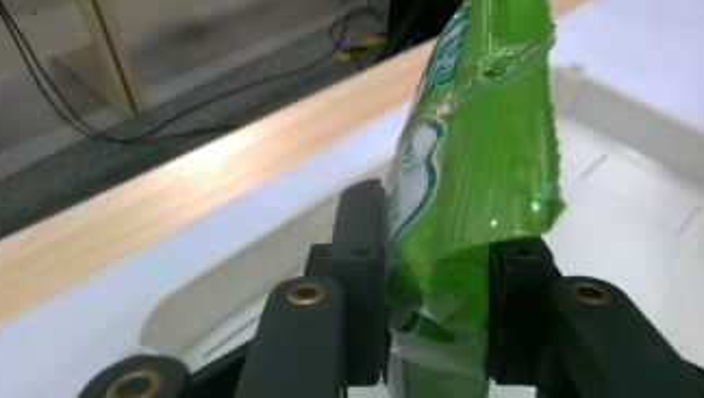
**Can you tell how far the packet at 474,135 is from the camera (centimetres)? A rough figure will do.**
8

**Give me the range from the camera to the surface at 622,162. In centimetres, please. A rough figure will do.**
30

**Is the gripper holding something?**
Yes, it has something held between its jaws.

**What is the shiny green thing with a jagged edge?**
A plastic packet

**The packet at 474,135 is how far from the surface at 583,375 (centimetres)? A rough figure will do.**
4

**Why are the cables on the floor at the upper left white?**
They're black, not white.

